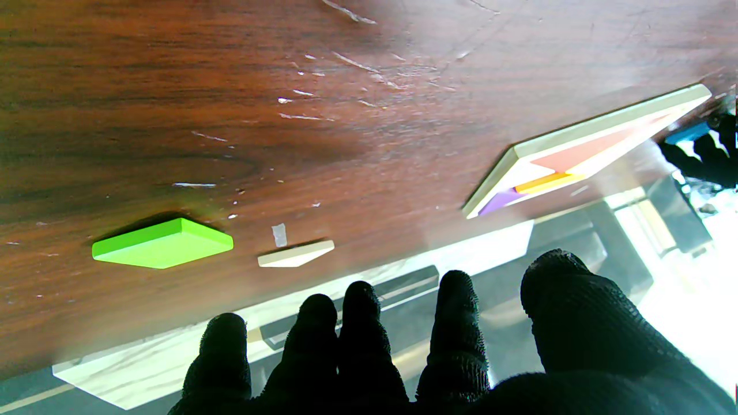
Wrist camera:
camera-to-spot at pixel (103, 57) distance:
76mm
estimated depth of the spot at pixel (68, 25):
67mm
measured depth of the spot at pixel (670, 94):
234mm
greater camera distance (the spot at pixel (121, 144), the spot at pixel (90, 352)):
the spot at pixel (90, 352)
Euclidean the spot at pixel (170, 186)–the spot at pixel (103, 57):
70mm
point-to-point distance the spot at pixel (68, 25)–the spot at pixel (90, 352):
590mm
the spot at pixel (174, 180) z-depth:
134mm
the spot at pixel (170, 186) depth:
137mm
